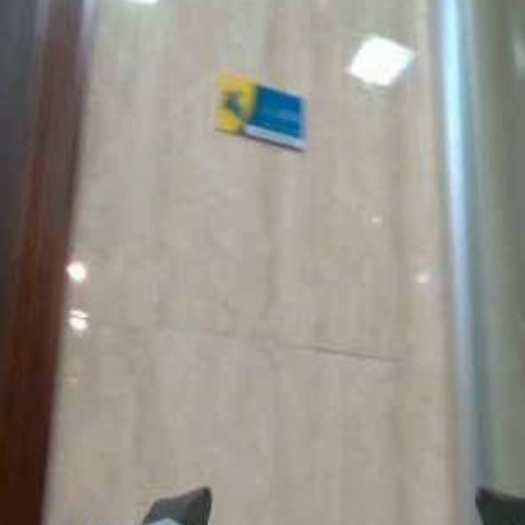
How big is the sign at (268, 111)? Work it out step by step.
True span ≈ 11.6 cm
Edge pixels: (218, 100), (303, 120)
Span in the image = √((303 − 218)² + (120 − 100)²) = 87 px
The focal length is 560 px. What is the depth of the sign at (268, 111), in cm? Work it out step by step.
Depth = focal length × true span / span in the image = 560 × 11.6 / 87 = 74.7 cm
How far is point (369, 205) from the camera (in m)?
0.778
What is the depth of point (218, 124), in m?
0.716
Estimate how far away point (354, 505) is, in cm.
67.8
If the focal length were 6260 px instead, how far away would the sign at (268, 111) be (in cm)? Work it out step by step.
Depth = focal length × true span / span in the image = 6260 × 11.6 / 87 = 834.7 cm
